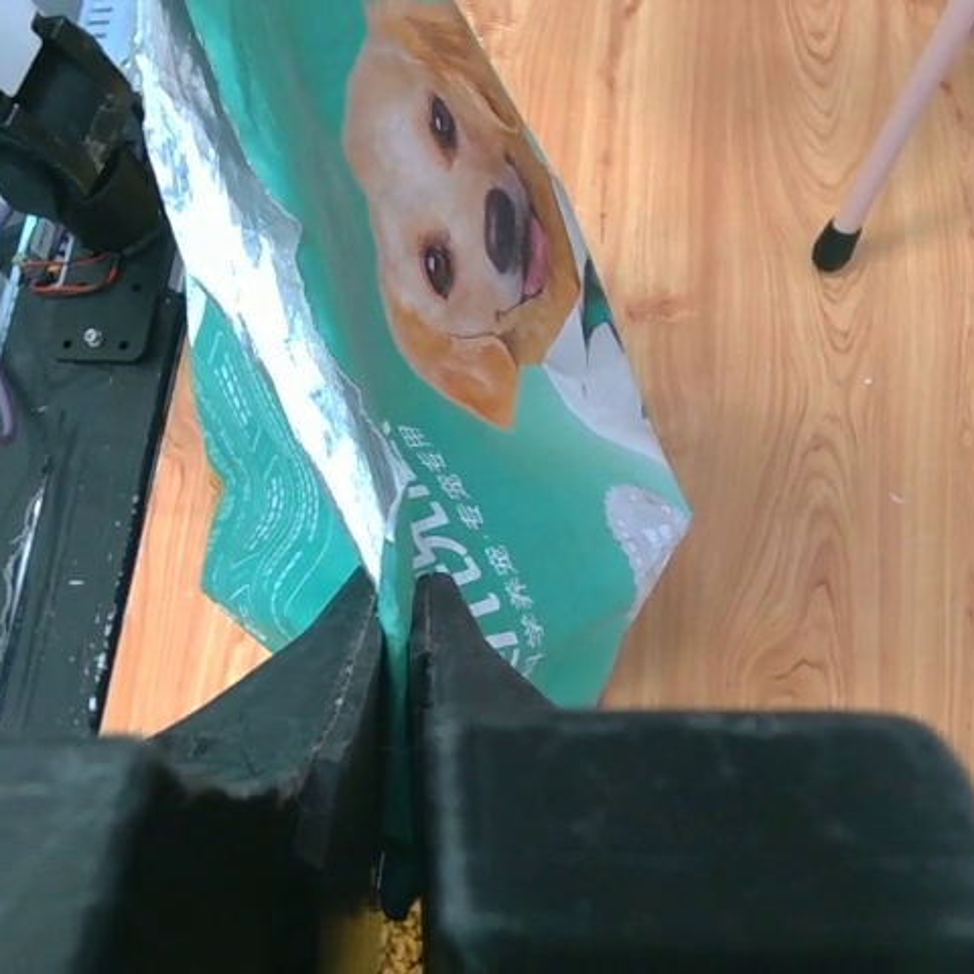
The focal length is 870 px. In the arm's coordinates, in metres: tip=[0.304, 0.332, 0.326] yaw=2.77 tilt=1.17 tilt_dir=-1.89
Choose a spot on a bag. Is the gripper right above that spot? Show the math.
Bag: at (429, 431)
Where the gripper would land: (407, 587)
Offset right in the picture ≈ 0.002 m
Offset up in the picture ≈ 0.032 m
Picture right, in the arm's axes = (cos(yaw), sin(yaw)) = (cos(2.77), sin(2.77)) = (-0.932, 0.363)
Picture up, in the arm's axes = (-sin(yaw), cos(yaw)) = (-0.363, -0.932)
Move = offset right × picture right + offset up × picture up = 0.002 × (-0.932, 0.363) + 0.032 × (-0.363, -0.932) = (-0.013, -0.029) m
Target = tip + move = (0.304, 0.332) + (-0.013, -0.029) = (0.291, 0.303) m
Distance to move = √((-0.013)² + (-0.029)²) = 0.032 m
Lined up (within 0.02 m)? 0.032 ≥ 0.02, so no
